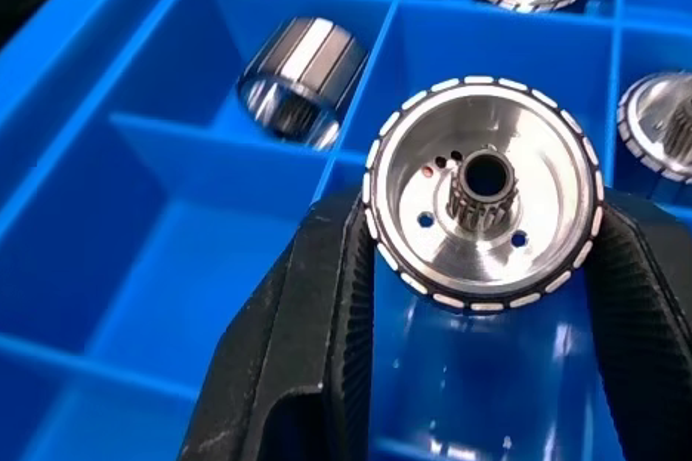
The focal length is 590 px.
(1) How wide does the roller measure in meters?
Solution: 0.037
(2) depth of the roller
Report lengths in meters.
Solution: 0.095
